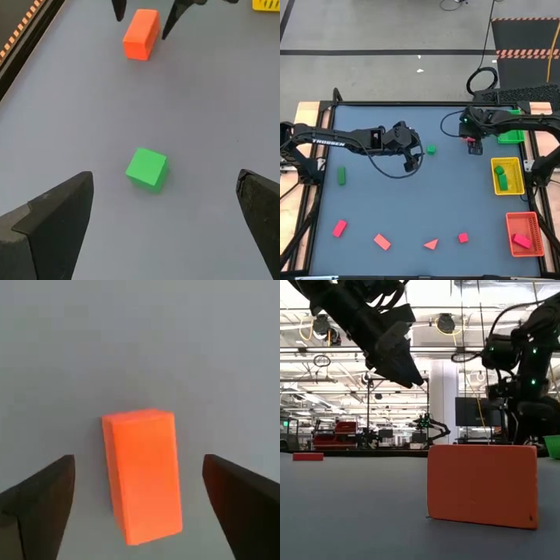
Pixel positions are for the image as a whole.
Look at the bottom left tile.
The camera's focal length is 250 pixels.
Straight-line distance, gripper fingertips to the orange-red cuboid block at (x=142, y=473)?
0.4 in

